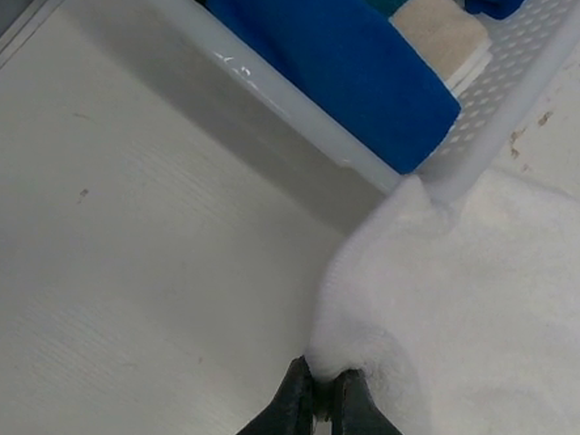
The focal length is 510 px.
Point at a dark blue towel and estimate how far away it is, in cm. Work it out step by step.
Position in the image: (301, 13)
Edge pixels: (293, 83), (364, 1)
Size in the image = sqrt((364 - 293)**2 + (83 - 1)**2) = 108 px
Real size ~ 5.2 cm
Depth = focal length * real size / size in the image = 510 * 5.2 / 108 = 24.6 cm
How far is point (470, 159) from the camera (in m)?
0.28
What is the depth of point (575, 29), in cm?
30.2
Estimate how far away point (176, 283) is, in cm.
34.0
